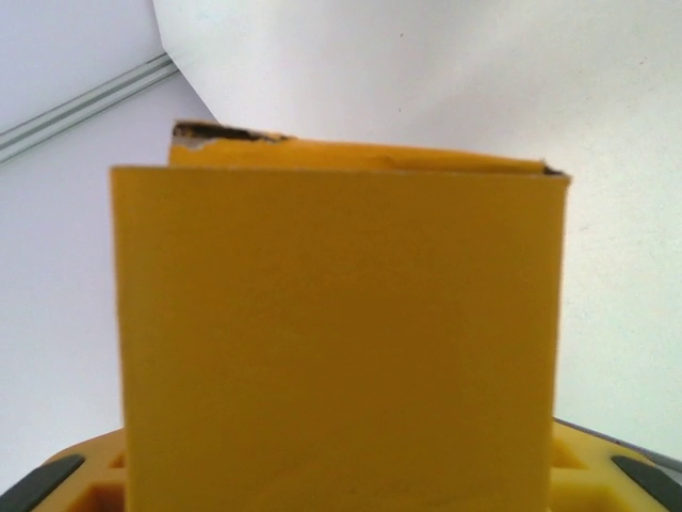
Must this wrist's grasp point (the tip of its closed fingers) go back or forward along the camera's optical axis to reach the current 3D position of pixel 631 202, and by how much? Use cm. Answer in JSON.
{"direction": "forward", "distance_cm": 11.6}

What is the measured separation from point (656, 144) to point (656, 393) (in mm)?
188

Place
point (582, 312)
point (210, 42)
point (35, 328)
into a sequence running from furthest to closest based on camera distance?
point (35, 328) > point (210, 42) > point (582, 312)

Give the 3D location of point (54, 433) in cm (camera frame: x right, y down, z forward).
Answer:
(-43.8, 27.1, 62.5)

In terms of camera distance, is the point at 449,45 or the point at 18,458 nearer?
the point at 449,45

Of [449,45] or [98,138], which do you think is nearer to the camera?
[449,45]

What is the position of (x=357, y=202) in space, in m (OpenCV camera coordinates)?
(0.002, -0.006, 0.048)

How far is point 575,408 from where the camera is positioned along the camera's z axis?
1.225ft

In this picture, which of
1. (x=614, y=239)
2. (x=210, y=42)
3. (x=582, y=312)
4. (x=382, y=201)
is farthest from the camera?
(x=210, y=42)

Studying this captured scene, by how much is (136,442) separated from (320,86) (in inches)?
15.13

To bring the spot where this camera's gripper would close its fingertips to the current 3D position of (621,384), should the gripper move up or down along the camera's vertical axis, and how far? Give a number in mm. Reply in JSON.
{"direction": "down", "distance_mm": 60}

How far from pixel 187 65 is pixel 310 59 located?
16.47 inches

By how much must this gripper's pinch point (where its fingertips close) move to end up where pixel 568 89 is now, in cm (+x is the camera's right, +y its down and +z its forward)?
(10.8, -11.6, 10.7)

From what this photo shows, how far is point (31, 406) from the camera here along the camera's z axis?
62.5 centimetres

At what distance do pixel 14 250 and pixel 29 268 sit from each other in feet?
0.12

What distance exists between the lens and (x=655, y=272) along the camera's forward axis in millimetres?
224

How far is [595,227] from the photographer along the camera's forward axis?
238 mm

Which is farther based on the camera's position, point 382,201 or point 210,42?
point 210,42

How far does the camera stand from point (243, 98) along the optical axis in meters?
0.58

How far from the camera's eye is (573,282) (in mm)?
279

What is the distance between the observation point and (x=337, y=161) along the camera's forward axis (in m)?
0.05

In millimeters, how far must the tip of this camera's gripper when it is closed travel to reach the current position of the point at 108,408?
695

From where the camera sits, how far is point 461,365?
51mm

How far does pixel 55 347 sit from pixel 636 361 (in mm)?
748

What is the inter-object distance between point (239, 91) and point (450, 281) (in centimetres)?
58.8

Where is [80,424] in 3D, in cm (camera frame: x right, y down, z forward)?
(-40.5, 26.0, 63.5)

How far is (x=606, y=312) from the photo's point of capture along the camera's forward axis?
27.2 centimetres
